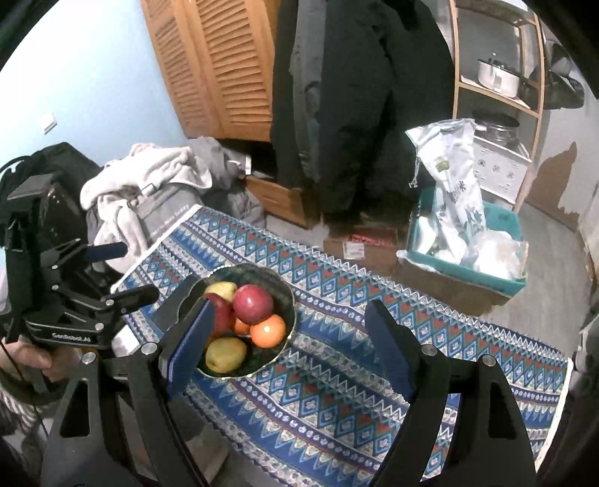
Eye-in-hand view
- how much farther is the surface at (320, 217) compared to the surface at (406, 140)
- 59.4 cm
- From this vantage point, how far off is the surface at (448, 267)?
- 44.2 cm
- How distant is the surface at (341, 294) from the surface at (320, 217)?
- 68.1 cm
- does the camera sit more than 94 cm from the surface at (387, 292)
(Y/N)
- N
